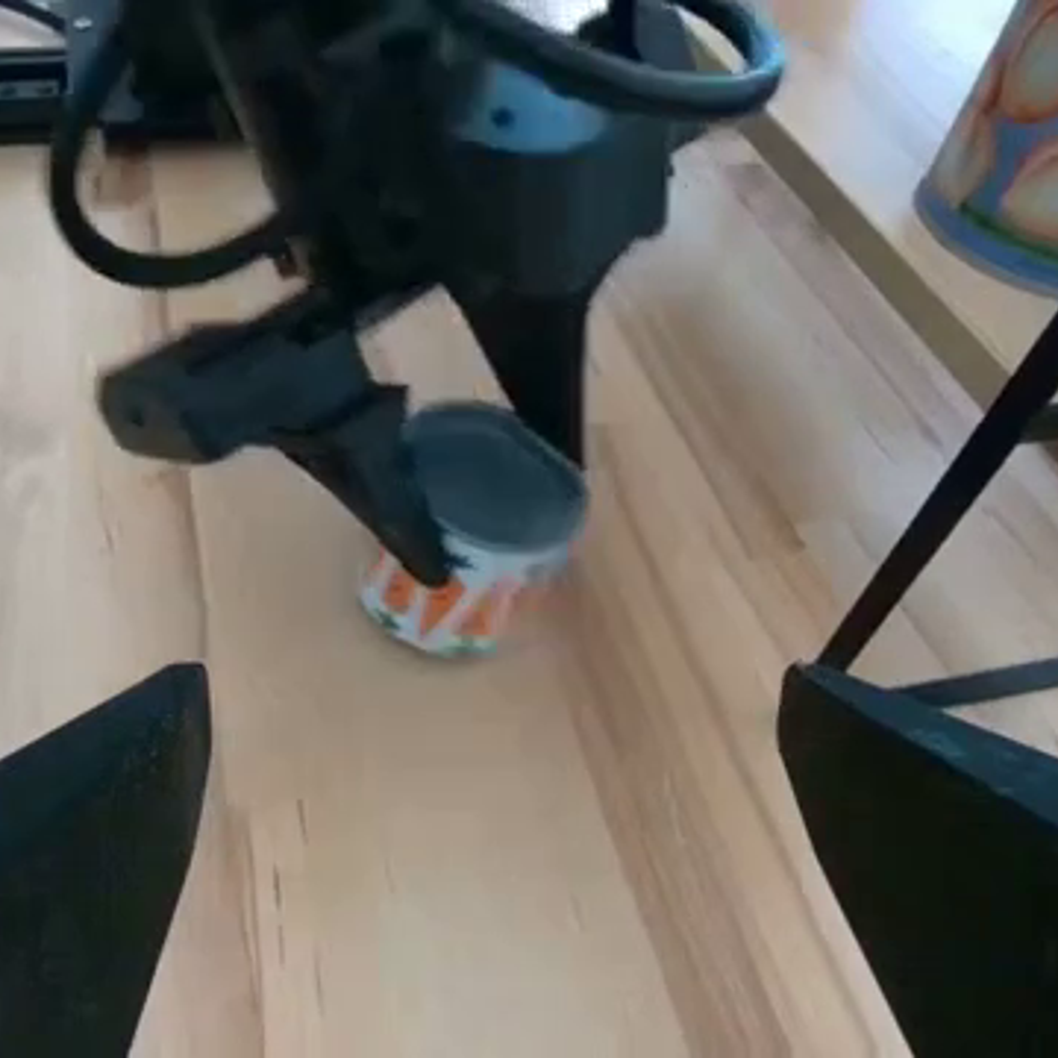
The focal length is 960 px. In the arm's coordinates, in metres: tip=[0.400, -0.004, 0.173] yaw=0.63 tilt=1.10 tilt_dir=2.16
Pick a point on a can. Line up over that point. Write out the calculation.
Can: at (506, 495)
Spot straight below the gripper: below the picture
Offset right in the picture ≈ 0.024 m
Offset up in the picture ≈ 0.151 m
Picture right, in the arm's axes = (cos(yaw), sin(yaw)) = (cos(0.63), sin(0.63)) = (0.808, 0.589)
Picture up, in the arm's axes = (-sin(yaw), cos(yaw)) = (-0.589, 0.808)
Move = offset right * picture right + offset up * picture up = 0.024 * (0.808, 0.589) + 0.151 * (-0.589, 0.808) = (-0.070, 0.136) m
Target = tip + move = (0.400, -0.004) + (-0.070, 0.136) = (0.330, 0.132) m
Distance to move = sqrt((-0.070)^2 + 0.136^2) = 0.153 m
Lined up to begin with (within 0.02 m)? 0.153 >= 0.02, so no
